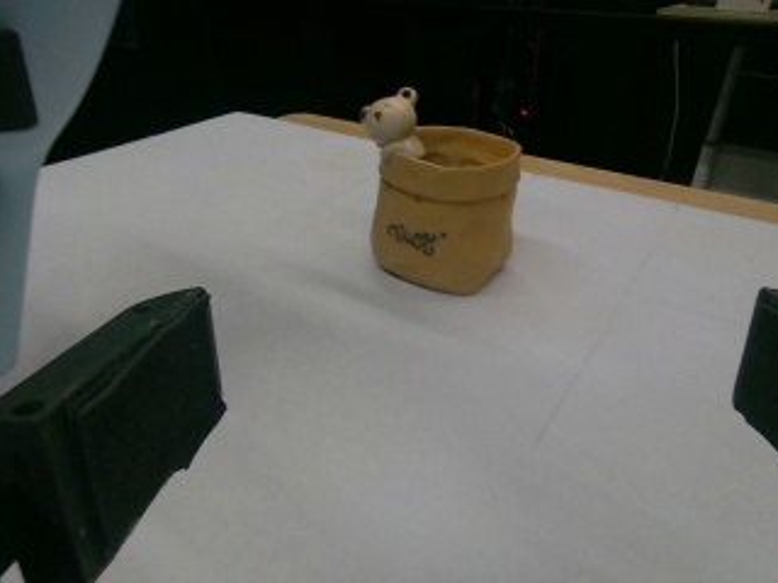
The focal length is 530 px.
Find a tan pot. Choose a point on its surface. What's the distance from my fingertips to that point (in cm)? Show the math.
Where the fingertips would meet: pixel (473, 322), depth ≈ 11.2 cm
Tan pot: pixel (441, 224), depth ≈ 28.1 cm
Forward = object depth - fingertip depth = 28.1 - 11.2 = 16.9 cm
Right of the fingertips ≈ -0.4 cm
Down from the fingertips ≈ -4.2 cm
Total distance = sqrt(forward^2 + right^2 + down^2) = sqrt(16.9^2 + (-0.4)^2 + (-4.2)^2) = 17.4 cm
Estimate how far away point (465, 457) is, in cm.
20.7
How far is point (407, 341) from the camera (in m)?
0.268
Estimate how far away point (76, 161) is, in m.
0.488
